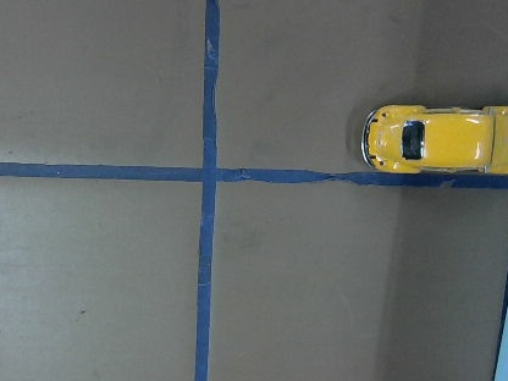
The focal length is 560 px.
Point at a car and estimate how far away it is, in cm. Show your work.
Location: (407, 138)
Edges: (449, 172), (450, 107)
Size in pixels = √((450 - 449)² + (172 - 107)²) = 65 px
True size ≈ 4.5 cm
Depth = focal length · true size / size in pixels = 560 · 4.5 / 65 = 38.8 cm
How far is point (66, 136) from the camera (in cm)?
41.5
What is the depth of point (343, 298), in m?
0.440
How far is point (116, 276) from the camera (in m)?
0.435
